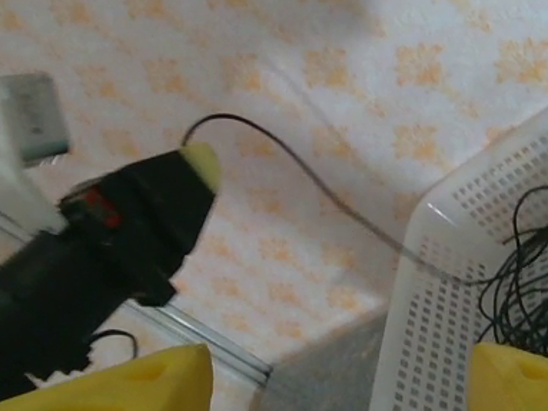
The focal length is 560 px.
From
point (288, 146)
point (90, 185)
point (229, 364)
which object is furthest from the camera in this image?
point (229, 364)

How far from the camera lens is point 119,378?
0.083 m

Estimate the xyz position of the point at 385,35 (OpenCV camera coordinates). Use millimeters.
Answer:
(103, -158, 502)

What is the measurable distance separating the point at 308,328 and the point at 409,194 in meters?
0.349

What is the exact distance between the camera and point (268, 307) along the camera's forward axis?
89.2 cm

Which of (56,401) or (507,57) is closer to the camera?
(56,401)

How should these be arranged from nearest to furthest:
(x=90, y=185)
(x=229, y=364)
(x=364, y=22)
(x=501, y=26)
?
1. (x=90, y=185)
2. (x=501, y=26)
3. (x=364, y=22)
4. (x=229, y=364)

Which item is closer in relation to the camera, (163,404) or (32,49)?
(163,404)

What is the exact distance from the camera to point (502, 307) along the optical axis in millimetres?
524

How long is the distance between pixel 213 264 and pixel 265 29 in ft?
1.365

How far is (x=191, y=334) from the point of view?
0.984 m

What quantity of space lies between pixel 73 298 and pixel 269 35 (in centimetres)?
34.8

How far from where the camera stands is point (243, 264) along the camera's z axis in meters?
0.832

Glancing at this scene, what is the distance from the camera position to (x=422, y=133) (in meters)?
0.567

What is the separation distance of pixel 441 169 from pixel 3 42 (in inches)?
20.49

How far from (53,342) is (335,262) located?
1.701 ft

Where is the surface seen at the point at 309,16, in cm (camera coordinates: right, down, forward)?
(3.4, -17.8, 51.5)

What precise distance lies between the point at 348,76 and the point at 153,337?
60.1 cm

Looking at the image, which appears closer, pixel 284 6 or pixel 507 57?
pixel 507 57

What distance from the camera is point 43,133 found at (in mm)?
287

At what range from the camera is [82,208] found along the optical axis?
0.280 metres

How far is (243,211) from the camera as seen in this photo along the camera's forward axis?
747mm

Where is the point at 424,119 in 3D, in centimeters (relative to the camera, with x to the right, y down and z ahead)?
(15.3, -8.7, 55.3)
